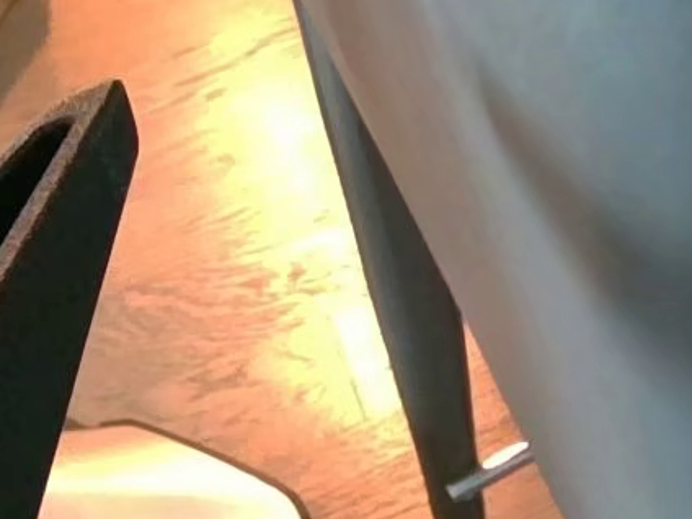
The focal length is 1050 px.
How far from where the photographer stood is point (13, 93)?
1.498m

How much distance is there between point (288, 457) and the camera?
3.180 ft

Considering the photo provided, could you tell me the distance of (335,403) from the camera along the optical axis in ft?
3.241

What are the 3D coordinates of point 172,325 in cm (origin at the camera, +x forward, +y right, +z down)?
(112.2, -17.3, 6.5)

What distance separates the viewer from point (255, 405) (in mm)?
1018

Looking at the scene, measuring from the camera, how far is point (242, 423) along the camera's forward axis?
3.321ft

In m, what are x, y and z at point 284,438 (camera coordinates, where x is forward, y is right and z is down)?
(0.984, -0.050, 0.158)

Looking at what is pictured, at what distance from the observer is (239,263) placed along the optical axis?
1149 mm

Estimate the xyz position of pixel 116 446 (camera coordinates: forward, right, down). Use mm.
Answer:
(669, -134, 110)

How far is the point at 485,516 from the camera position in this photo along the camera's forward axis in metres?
0.856

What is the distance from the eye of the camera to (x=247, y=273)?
1.134 meters

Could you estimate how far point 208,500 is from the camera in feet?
2.013
